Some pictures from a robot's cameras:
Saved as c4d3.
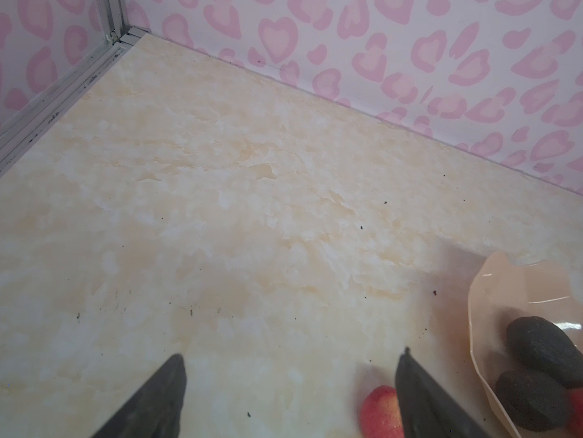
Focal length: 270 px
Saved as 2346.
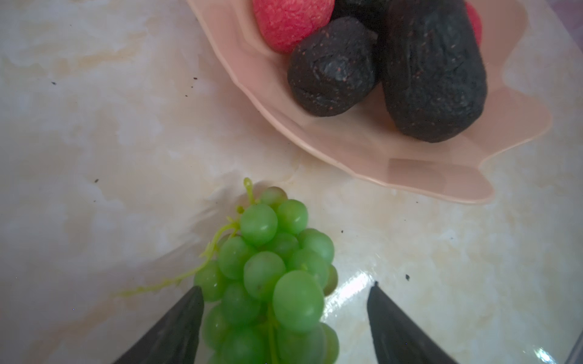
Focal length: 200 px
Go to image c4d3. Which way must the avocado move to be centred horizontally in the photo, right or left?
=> Left.
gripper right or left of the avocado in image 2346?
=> Left.
